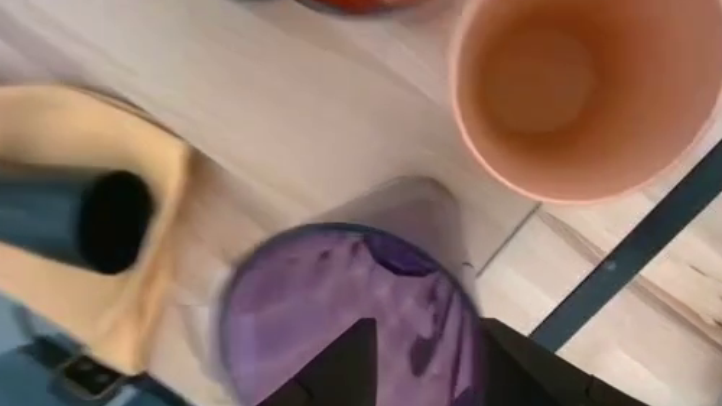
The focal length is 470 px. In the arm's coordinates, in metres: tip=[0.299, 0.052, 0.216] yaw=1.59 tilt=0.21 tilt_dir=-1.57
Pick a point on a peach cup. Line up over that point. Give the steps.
Peach cup: pixel (588, 88)
Going straight down, the gripper lands at: (473, 182)
Gap right in the image ≈ 0.058 m
Gap up in the image ≈ 0.054 m
Image right, in the arm's axes = (cos(yaw), sin(yaw)) = (cos(1.59), sin(1.59)) = (-0.019, 1.000)
Image up, in the arm's axes = (-sin(yaw), cos(yaw)) = (-1.000, -0.019)
Move = gap right × image right + gap up × image up = 0.058 × (-0.019, 1.000) + 0.054 × (-1.000, -0.019) = (-0.055, 0.057) m
Goal = tip + move = (0.299, 0.052) + (-0.055, 0.057) = (0.244, 0.109) m
Length of the move = √((-0.055)² + 0.057²) = 0.079 m
Lined up before moving (within 0.02 m)? 0.079 ≥ 0.02, so no
